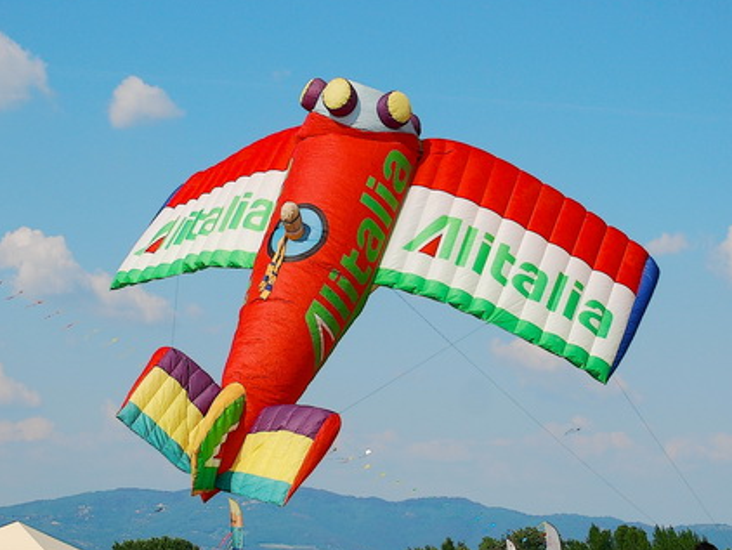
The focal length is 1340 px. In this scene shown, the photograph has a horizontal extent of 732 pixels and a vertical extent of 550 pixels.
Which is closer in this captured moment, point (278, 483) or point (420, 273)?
point (278, 483)

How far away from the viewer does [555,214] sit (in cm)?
1837

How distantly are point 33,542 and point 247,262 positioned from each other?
60.6 ft

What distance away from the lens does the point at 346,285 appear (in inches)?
692

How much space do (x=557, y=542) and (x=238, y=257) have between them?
11345mm

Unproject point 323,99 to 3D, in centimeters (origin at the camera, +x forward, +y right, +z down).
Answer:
(1826, -58, -239)

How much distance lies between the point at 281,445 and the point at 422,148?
5.18m

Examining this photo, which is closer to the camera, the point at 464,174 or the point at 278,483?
the point at 278,483

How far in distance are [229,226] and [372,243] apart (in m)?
2.54

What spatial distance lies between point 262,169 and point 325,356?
138 inches

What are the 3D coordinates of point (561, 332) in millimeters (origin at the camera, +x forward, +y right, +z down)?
(17747, 2596, 761)

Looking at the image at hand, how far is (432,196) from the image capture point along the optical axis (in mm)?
18377

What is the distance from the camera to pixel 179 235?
66.3ft

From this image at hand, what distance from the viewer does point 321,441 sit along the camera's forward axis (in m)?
15.5

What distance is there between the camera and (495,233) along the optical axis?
1821 centimetres

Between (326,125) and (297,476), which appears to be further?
(326,125)

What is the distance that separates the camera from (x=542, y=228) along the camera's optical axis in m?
18.2

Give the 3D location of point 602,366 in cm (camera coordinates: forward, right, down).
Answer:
(1765, 313, 122)

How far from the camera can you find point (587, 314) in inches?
702

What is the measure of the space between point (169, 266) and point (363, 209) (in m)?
3.65

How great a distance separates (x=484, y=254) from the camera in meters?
18.1
